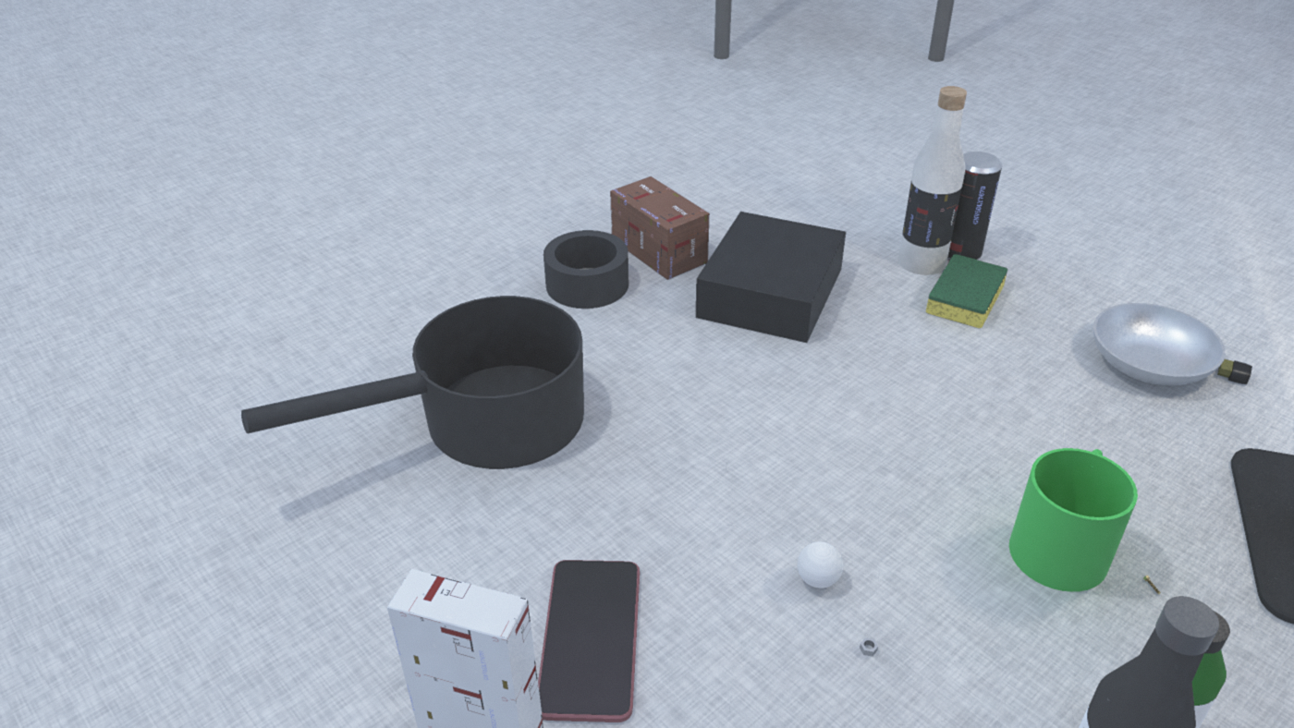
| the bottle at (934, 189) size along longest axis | 24 centimeters. |
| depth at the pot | 115 centimeters. |
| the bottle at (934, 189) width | 6 centimeters. |
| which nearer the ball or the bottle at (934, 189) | The ball. |
